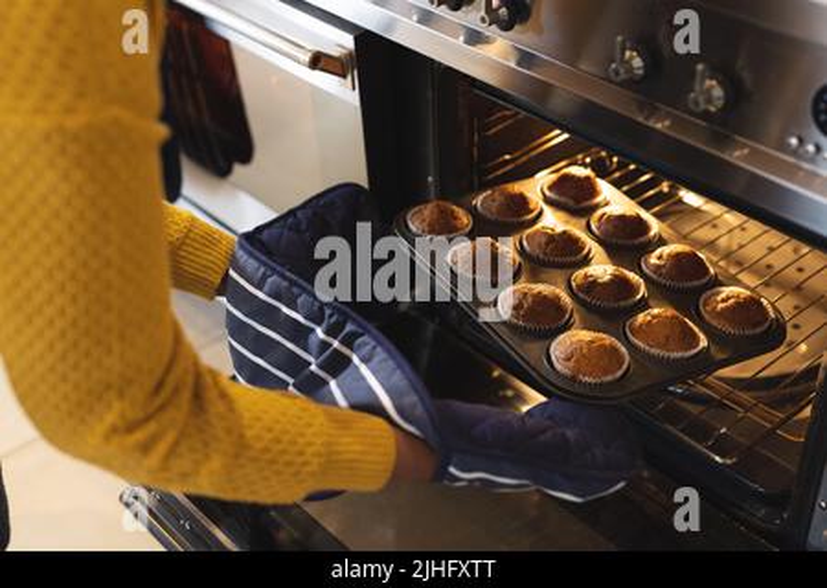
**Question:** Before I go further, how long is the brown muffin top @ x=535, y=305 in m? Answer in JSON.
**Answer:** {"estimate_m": 0.07}

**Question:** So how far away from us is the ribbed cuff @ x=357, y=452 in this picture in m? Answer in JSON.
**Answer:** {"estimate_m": 1.18}

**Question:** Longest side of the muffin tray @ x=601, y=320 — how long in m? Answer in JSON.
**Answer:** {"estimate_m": 0.35}

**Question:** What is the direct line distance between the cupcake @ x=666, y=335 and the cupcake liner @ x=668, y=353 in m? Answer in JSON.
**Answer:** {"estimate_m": 0.02}

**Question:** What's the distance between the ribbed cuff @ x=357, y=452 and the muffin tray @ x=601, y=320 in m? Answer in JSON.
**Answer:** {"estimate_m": 0.35}

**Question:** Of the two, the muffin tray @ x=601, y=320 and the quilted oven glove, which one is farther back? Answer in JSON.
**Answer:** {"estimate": "muffin tray"}

